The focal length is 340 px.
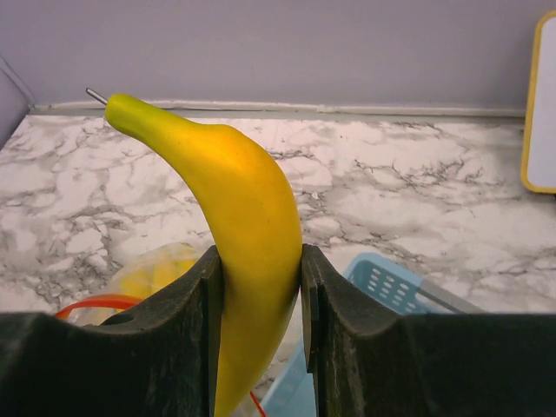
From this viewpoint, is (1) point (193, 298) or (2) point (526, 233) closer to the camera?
(1) point (193, 298)

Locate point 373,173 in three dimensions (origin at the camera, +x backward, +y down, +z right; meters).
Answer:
(-0.484, -0.052, 0.132)

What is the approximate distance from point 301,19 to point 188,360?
481mm

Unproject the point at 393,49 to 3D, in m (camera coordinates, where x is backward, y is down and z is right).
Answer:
(-0.473, -0.224, 0.159)

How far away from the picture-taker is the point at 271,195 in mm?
119

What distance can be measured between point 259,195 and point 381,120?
0.469 metres

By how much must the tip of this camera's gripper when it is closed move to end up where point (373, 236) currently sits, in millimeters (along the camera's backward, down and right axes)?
(-286, 16, 127)

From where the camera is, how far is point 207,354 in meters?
0.101

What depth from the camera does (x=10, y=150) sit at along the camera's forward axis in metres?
0.620

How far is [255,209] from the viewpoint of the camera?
11.7cm

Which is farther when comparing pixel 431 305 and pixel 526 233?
pixel 526 233

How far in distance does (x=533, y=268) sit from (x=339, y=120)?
32.8 centimetres

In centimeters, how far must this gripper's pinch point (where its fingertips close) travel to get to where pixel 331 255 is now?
29.3

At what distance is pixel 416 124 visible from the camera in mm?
519

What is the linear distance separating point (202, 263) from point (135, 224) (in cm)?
42.0

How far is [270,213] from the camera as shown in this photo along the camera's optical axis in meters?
0.119

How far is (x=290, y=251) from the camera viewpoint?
126mm

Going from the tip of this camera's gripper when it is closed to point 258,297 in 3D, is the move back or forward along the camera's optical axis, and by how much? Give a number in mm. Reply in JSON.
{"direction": "back", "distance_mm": 21}

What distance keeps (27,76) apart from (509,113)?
2.757ft

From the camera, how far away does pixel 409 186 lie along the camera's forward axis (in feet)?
1.526

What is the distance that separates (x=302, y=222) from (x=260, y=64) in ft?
0.863

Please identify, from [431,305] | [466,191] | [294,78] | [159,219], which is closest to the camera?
[431,305]

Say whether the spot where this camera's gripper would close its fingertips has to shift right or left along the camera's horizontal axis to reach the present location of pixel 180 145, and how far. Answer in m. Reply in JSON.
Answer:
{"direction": "left", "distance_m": 0.027}

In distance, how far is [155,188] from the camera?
1.723ft

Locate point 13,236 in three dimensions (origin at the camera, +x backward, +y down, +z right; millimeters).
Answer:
(-518, 41, -408)

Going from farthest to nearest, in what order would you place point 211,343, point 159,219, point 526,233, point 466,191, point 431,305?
point 159,219 → point 466,191 → point 526,233 → point 431,305 → point 211,343

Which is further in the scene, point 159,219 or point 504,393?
point 159,219
